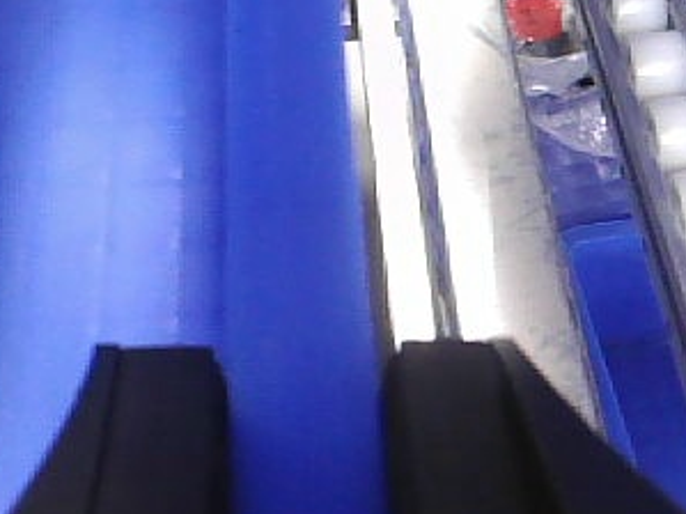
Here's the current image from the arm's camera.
From the lens, the surface at column 540, row 265 is about 37.5 cm away.
Weighing the surface at column 113, row 414 against the surface at column 292, row 92 for camera distance, the nearer is the surface at column 113, row 414.
The surface at column 581, row 329 sits 36.7 cm from the camera.
The distance of the surface at column 540, row 265 from the surface at column 540, row 395 is about 27.9 cm.
The surface at column 232, row 152 lies at roughly 13.2 cm from the camera.
